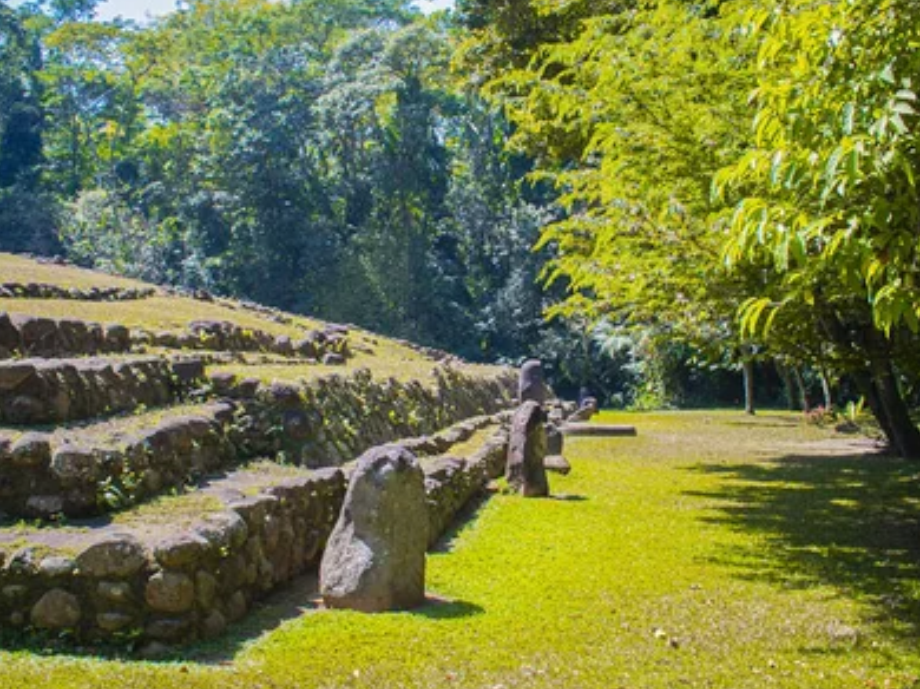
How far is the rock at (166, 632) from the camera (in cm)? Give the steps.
Opposite edges: (144, 633), (193, 628)
Real size ≈ 32.8 cm
Apparent size = sqrt((193 - 144)^2 + (633 - 628)^2) = 49 px
Focal length ≈ 1060 px
Depth = focal length * real size / apparent size = 1060 * 32.8 / 49 = 709.6 cm
